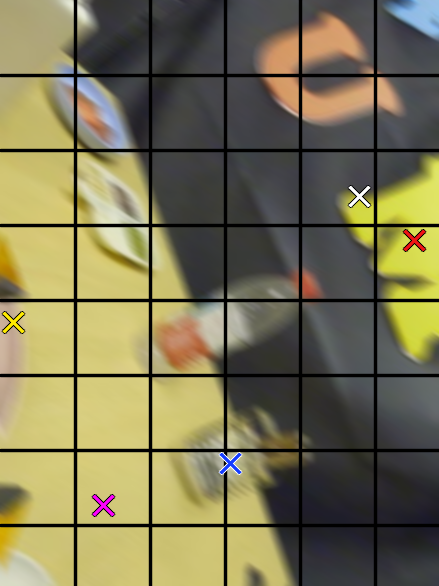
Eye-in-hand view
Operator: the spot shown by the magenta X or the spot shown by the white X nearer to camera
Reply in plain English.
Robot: The spot shown by the magenta X is nearer the lens.
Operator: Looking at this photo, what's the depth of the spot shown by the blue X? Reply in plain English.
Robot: The depth is 42.5 cm.
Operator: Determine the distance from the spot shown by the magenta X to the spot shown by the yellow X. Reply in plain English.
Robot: 16.5 cm or so.
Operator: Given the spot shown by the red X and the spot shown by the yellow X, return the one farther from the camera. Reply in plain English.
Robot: I think the spot shown by the red X.
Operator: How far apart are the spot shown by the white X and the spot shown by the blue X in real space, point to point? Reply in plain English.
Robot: Close to 62.4 cm.
